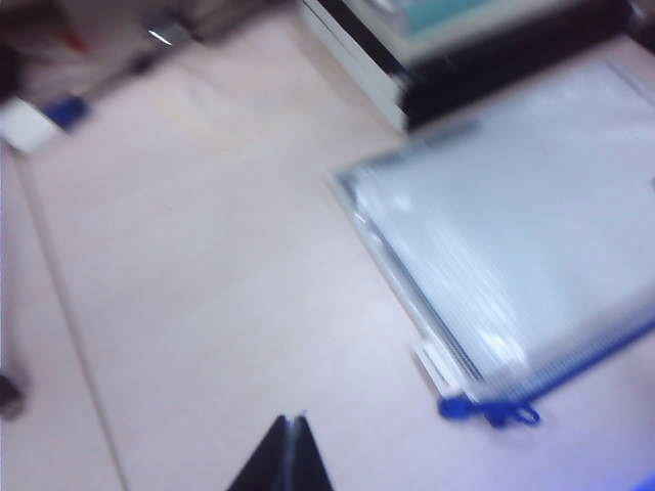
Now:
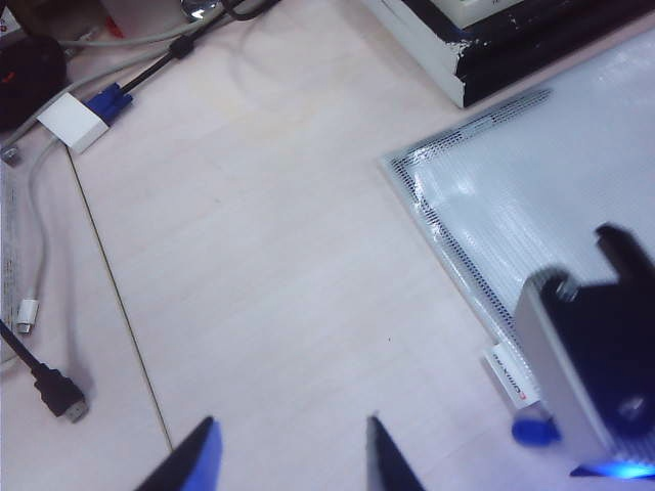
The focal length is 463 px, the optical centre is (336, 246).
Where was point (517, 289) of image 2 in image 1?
[445, 293]
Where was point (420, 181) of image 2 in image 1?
[362, 196]
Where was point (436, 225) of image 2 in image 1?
[376, 235]
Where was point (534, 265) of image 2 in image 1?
[460, 272]
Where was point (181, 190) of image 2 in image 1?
[132, 196]
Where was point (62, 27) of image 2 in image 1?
[20, 36]
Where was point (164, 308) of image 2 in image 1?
[108, 308]
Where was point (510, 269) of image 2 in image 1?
[439, 275]
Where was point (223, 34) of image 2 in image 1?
[183, 54]
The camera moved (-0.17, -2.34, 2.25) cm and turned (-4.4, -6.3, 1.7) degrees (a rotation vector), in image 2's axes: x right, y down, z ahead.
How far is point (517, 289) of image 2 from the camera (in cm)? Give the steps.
Same point in image 1: (445, 293)
Lens distortion: small
Corrected for the turn = (445, 293) rotated by (4.4, 6.3, -1.7) degrees = (501, 254)
Parallax in y = 254 - 289 = -35 px
Pixels from centre = 254 - 246 = 8 px
Depth = (focal length * move down - pixels from centre * move ahead) / parallax = (463 * (-2.34) - 8 * 2.25) / (-35) = (-1083.42 - 18) / (-35) = -1101.42 / (-35) = 31.5 cm
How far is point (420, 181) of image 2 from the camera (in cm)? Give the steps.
Same point in image 1: (362, 196)
Lens distortion: small
Corrected for the turn = (362, 196) rotated by (4.4, 6.3, -1.7) degrees = (412, 157)
Parallax in y = 157 - 181 = -24 px
Pixels from centre = 157 - 246 = -89 px
Depth = (focal length * move down - pixels from centre * move ahead) / parallax = (463 * (-2.34) - (-89) * 2.25) / (-24) = (-1083.42 - (-200.25)) / (-24) = -883.17 / (-24) = 36.8 cm
